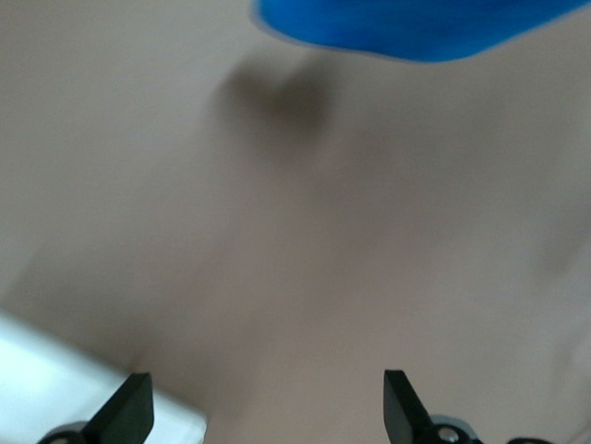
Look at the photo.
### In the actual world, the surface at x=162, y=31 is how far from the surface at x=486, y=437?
633 mm.

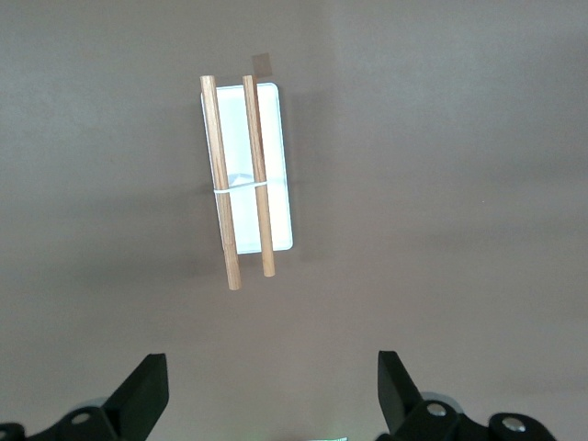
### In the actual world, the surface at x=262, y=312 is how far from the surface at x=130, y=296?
211 mm.

